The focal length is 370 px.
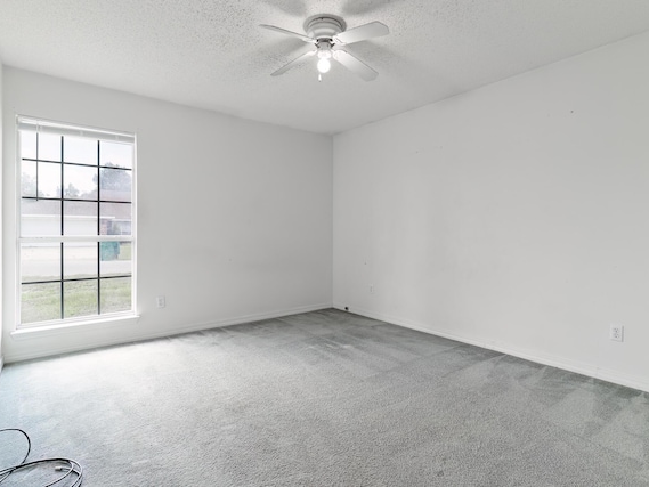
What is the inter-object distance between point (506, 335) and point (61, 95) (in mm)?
4651

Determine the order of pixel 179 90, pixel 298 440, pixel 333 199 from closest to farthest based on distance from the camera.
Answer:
pixel 298 440 → pixel 179 90 → pixel 333 199

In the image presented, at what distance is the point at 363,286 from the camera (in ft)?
16.2

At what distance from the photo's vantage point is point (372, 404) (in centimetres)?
242

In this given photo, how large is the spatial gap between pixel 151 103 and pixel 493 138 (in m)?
3.46

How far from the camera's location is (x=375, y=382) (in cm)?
276

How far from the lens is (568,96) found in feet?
9.72

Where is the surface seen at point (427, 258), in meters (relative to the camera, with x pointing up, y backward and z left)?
(-0.17, -4.11, -1.15)

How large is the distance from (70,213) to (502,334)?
425 cm

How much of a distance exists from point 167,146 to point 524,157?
354 cm

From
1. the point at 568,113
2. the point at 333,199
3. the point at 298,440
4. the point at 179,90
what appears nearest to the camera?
the point at 298,440

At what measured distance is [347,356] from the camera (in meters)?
3.33

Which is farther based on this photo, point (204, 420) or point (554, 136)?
point (554, 136)

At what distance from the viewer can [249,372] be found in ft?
9.74

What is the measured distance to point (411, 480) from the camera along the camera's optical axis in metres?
1.67

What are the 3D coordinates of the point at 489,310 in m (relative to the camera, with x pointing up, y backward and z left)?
(-0.65, -3.54, -1.60)

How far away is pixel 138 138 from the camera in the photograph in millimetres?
3755

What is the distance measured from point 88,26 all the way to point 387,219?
3.38 metres

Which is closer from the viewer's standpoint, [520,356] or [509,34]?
[509,34]

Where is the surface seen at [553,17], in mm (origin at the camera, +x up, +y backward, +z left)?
(1475, -2389, -1497)

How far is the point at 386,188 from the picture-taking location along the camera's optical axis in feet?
15.0

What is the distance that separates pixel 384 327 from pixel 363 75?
2.73m

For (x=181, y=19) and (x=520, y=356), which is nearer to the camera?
(x=181, y=19)
